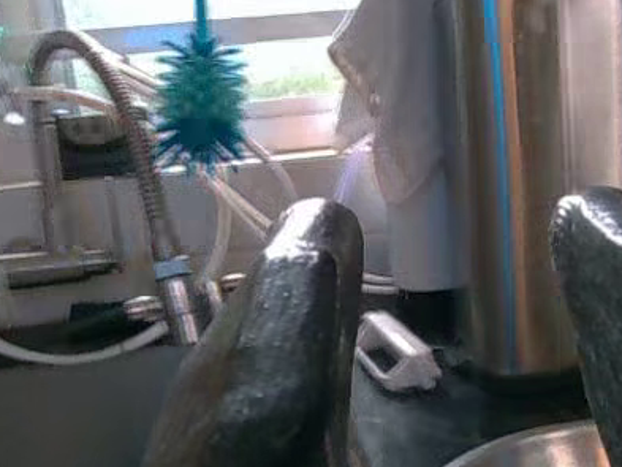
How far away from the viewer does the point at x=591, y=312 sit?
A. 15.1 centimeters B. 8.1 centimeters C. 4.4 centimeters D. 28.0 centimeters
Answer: B
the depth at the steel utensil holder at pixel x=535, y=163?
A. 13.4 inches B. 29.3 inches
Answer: A
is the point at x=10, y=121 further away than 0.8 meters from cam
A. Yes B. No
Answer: B
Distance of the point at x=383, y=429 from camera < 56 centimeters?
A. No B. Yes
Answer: B
